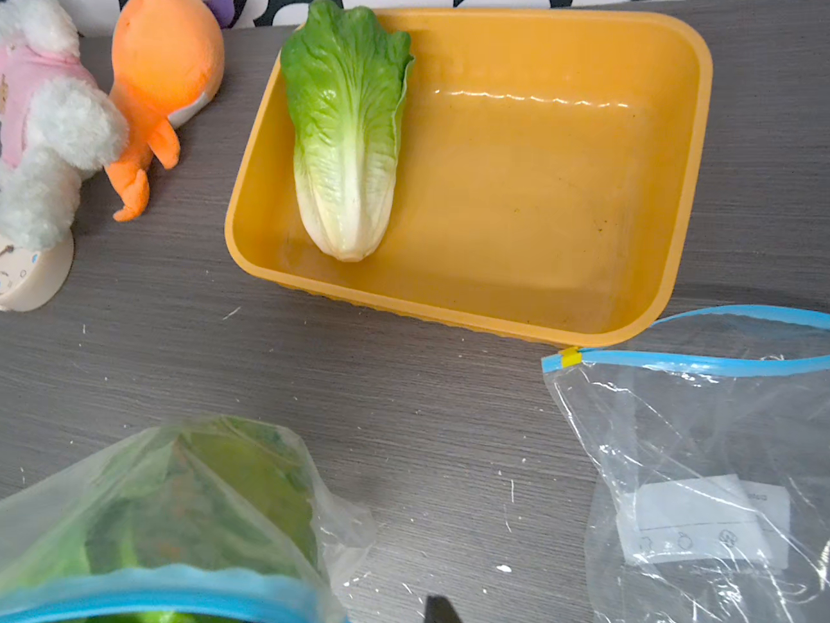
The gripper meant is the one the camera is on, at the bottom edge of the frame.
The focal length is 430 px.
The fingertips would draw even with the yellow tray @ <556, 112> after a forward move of 37.9 centimeters.
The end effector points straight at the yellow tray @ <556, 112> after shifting 16.8 centimeters right and 10.9 centimeters up.
